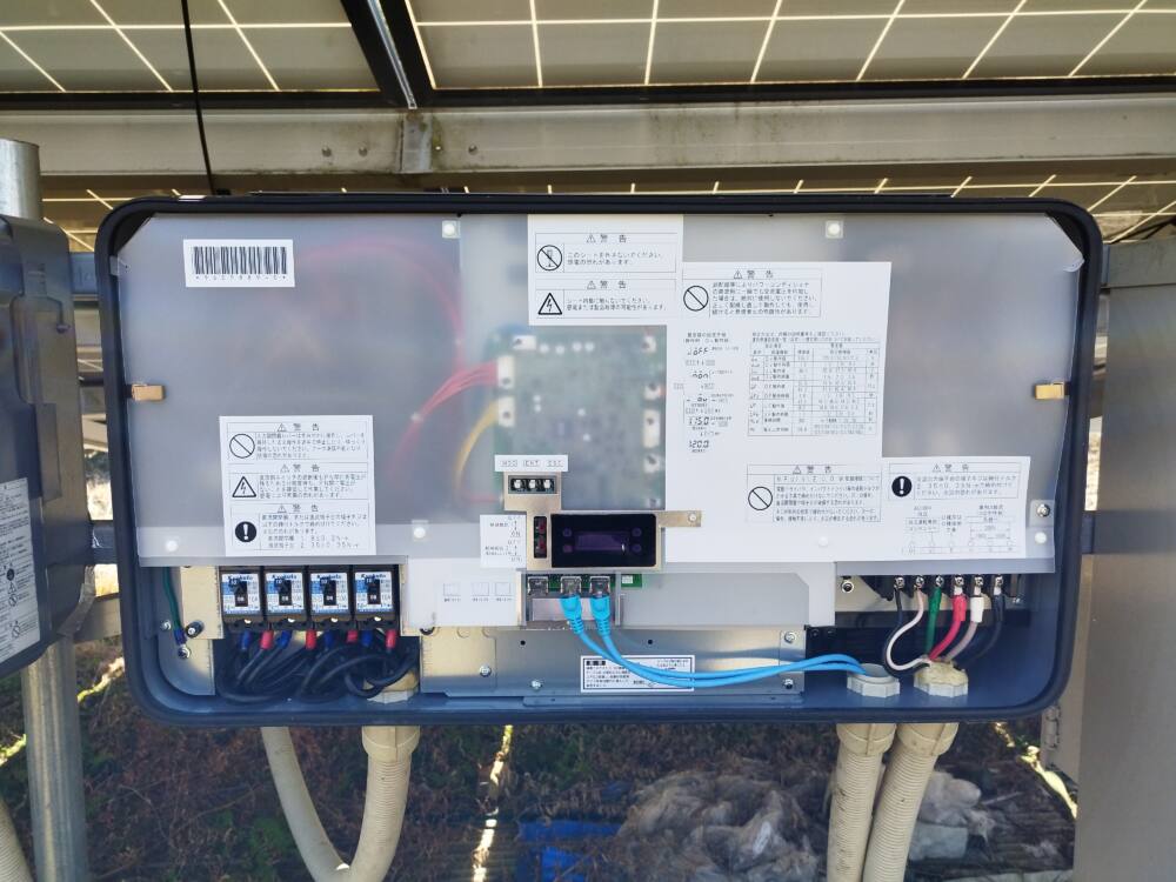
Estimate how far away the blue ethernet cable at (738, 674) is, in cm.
73.4
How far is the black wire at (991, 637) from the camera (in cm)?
74.4
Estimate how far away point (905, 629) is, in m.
0.722
